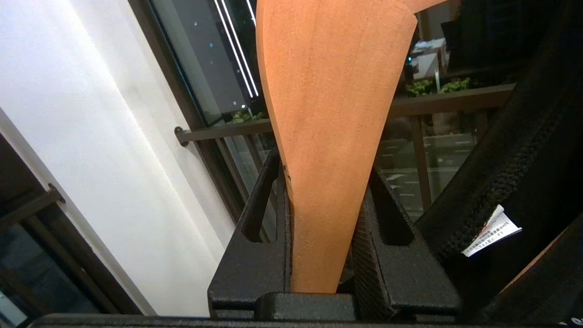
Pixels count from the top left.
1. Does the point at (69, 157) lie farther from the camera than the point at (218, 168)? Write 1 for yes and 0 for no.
0
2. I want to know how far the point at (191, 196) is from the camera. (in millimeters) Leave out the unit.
1179
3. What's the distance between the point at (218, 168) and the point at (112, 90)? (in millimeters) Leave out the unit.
439
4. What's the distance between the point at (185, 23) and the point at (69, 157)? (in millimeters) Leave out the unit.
554
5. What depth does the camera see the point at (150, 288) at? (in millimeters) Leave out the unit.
1122
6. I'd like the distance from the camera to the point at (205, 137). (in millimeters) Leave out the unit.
1039
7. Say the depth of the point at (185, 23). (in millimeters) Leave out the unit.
945
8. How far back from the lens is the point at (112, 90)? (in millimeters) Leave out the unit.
945
